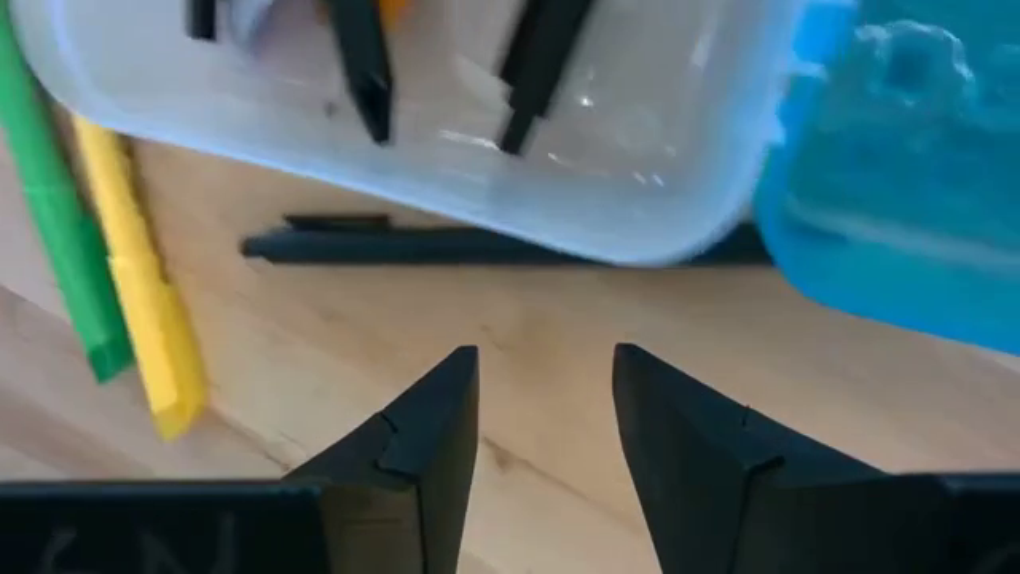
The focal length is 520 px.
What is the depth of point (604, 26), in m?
0.107
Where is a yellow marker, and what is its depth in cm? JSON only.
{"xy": [164, 343], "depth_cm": 15.2}
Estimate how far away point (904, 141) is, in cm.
9.7
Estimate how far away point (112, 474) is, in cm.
19.0
